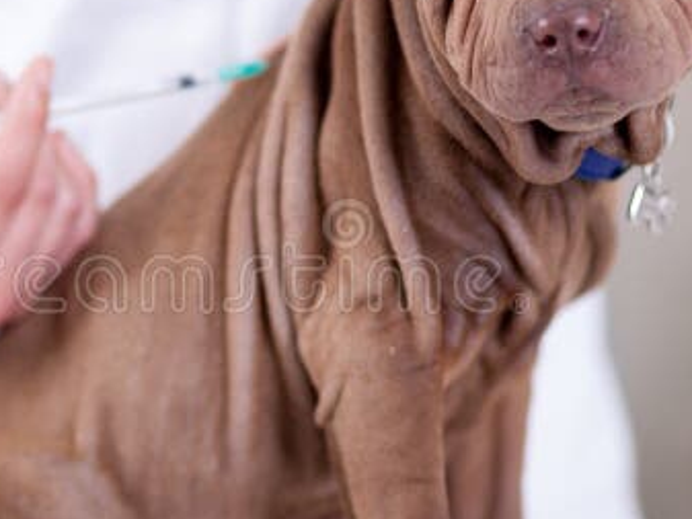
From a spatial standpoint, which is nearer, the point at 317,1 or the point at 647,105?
the point at 647,105

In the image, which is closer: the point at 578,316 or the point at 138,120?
the point at 138,120

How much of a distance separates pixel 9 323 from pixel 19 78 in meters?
0.14

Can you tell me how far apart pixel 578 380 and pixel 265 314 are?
407 millimetres

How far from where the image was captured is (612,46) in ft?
2.11

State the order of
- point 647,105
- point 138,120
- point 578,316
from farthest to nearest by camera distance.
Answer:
point 578,316 → point 138,120 → point 647,105

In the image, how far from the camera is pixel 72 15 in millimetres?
1031

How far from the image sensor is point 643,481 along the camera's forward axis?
8.81 ft

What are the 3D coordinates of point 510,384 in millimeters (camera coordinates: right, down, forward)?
(85, 65, 872)

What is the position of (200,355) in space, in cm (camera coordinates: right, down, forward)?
(-8, 5, 85)

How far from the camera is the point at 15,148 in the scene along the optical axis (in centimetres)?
89

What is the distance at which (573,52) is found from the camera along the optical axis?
25.3 inches

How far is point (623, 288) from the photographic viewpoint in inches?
89.2

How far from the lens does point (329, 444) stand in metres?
0.81

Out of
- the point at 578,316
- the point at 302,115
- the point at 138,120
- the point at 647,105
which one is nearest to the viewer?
the point at 647,105

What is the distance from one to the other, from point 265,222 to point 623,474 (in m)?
0.51

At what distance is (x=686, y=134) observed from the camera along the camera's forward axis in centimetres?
252

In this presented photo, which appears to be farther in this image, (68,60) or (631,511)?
(631,511)

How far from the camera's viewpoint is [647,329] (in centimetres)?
276

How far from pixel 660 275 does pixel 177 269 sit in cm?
211

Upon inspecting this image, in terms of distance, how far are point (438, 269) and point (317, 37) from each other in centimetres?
15

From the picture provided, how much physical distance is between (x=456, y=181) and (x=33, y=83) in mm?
248

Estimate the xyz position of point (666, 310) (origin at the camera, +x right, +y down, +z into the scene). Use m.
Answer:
(0.53, 0.08, 2.80)
